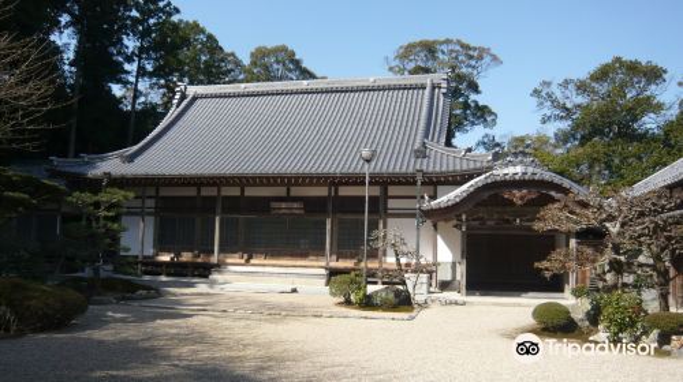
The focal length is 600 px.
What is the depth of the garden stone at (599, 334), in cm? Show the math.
Edge pixels: (588, 339), (608, 339)
Real size ≈ 37.2 cm
Size in the image = 608 − 588 = 20 px
Depth = focal length × real size ÷ size in the image = 600 × 37.2 ÷ 20 = 1116.0 cm
